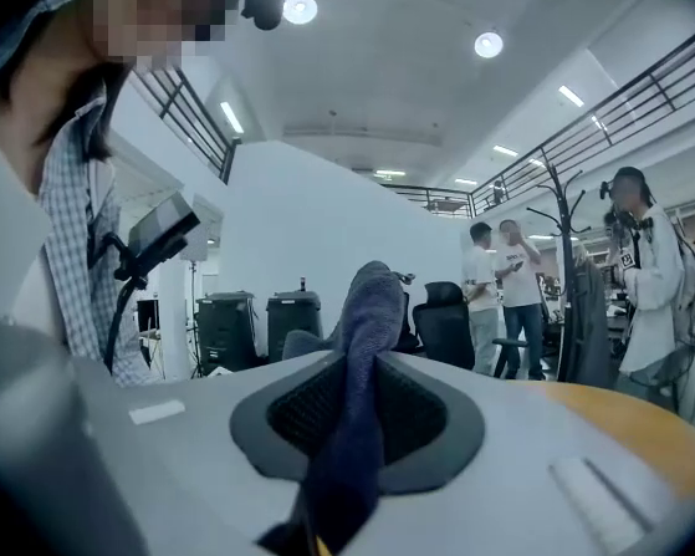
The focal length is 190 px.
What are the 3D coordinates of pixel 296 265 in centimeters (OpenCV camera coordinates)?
(-62.1, -14.6, 224.8)

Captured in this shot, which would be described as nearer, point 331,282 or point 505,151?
point 331,282

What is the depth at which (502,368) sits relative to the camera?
88.5 cm

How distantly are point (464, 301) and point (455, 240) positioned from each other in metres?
1.905

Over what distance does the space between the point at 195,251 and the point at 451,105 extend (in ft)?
15.141

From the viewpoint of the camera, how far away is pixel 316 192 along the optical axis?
2.284 metres

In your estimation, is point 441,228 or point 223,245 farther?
point 441,228

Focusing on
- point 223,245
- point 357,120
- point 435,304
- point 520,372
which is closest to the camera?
point 435,304

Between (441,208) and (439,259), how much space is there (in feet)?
6.345

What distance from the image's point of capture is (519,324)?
135.9 cm

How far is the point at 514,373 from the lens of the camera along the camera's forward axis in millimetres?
1292

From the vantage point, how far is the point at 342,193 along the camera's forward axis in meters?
2.341

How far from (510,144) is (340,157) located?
172.50 inches

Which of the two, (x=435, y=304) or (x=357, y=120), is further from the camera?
(x=357, y=120)

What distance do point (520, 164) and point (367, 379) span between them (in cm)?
460.5

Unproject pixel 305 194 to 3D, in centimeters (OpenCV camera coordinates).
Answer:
(-56.3, -106.6, 226.3)

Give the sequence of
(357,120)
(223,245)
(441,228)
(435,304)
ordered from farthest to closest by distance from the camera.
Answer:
(357,120) > (441,228) > (223,245) > (435,304)

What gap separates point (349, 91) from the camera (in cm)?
253.8

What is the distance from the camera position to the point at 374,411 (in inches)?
3.90

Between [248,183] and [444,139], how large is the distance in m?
4.208

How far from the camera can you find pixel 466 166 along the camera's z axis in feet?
12.562

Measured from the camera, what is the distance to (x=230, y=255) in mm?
2160

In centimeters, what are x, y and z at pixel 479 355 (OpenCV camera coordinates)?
(109.0, 67.9, 131.0)
